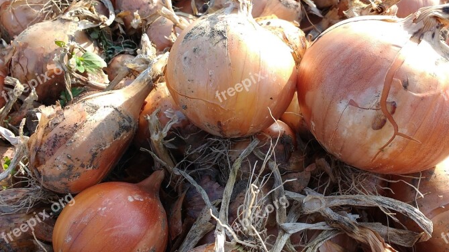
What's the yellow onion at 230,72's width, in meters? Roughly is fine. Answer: Width-wise, the yellow onion at 230,72 comes in at 0.07 meters.
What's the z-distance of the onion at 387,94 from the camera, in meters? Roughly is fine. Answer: In this image, the depth of the onion at 387,94 is roughly 0.25 meters.
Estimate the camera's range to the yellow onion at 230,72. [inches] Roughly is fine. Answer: The distance between the lens and the yellow onion at 230,72 is 11 inches.
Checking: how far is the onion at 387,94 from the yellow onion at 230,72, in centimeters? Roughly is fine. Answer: The segment joining the onion at 387,94 and the yellow onion at 230,72 has a length of 8 centimeters.
